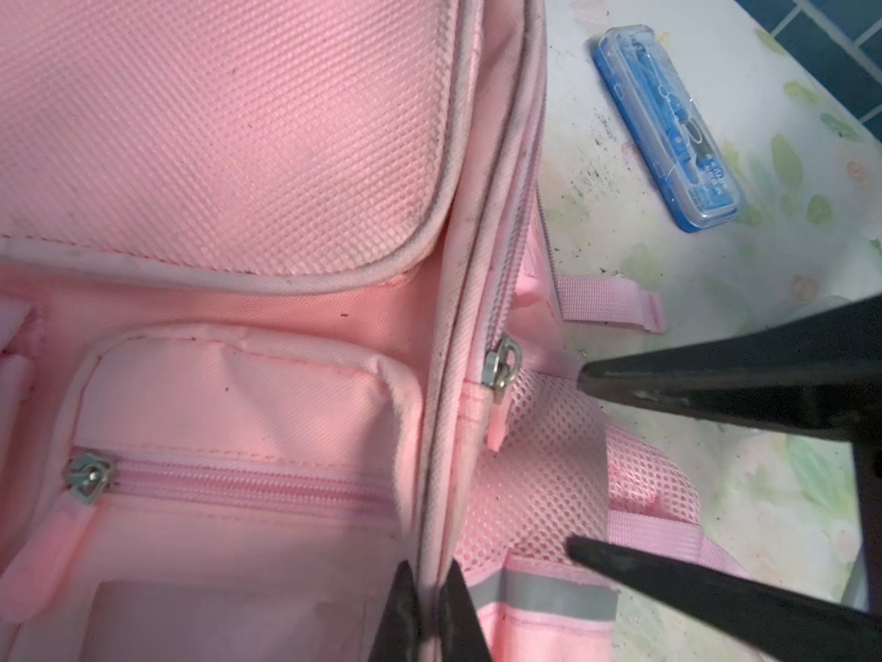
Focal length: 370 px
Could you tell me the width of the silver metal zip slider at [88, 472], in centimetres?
approx. 1.2 centimetres
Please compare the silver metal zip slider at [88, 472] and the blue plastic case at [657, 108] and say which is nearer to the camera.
the silver metal zip slider
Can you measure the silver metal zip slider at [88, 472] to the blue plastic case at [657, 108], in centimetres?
approx. 37.1 centimetres
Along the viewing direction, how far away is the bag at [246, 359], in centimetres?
approx. 10.5 centimetres
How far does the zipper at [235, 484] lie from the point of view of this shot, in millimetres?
approx. 105 millimetres
